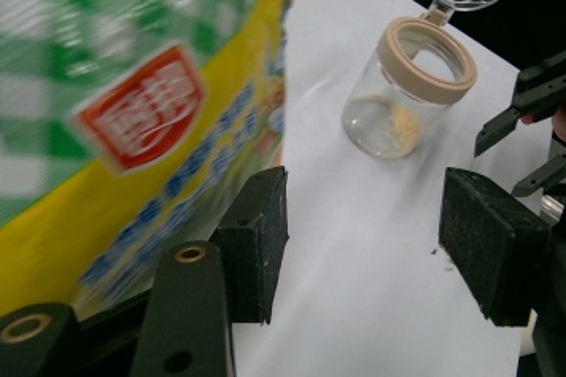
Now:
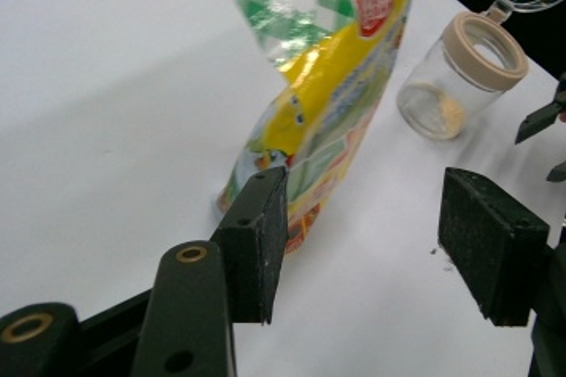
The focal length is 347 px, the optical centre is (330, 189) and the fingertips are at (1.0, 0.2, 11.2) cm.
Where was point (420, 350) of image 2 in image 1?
out of view
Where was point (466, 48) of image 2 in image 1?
[402, 61]
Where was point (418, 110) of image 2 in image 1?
[367, 127]
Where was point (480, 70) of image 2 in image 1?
[421, 85]
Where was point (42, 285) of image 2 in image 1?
out of view
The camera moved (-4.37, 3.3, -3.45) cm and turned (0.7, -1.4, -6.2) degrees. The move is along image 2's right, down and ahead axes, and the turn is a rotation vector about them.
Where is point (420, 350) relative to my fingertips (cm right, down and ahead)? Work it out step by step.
Match in image 1: out of view, so can't triangulate
Depth ≈ 24.8 cm
Right of the camera = (x − centre x) × depth / focal length = (420 − 330) × 24.8 / 347 = 6.4 cm
Down from the camera = (y − centre y) × depth / focal length = (350 − 189) × 24.8 / 347 = 11.5 cm
From the fingertips = (right, down, depth) − fingertips = (6.4, 11.5, 24.8) − (1.0, 0.2, 11.2) = (5.4, 11.3, 13.6) cm
If I closed now, would that point be between the fingertips? no
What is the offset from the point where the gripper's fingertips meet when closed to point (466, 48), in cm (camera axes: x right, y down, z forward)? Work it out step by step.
Match in image 1: (402, 61)
Lens distortion: small
Without the rotation = (402, 61) rotated by (-0.7, 1.4, 6.2) degrees = (424, 74)
Disparity in x = 424 − 466 = -42 px
Pixels from centre = 424 − 330 = 94 px
Depth = (focal length × move right − pixels from centre × move ahead) / disparity = (347 × (-4.37) − 94 × (-3.45)) / (-42) = (-1516.39 − (-324.3)) / (-42) = -1192.09 / (-42) = 28.4 cm
Right of the camera = (x − centre x) × depth / focal length = (466 − 330) × 28.4 / 347 = 11.1 cm
Down from the camera = (y − centre y) × depth / focal length = (48 − 189) × 28.4 / 347 = -11.5 cm
From the fingertips = (right, down, depth) − fingertips = (11.1, -11.5, 28.4) − (1.0, 0.2, 11.2) = (10.1, -11.7, 17.2) cm
If I closed now, would that point be between the fingertips? no
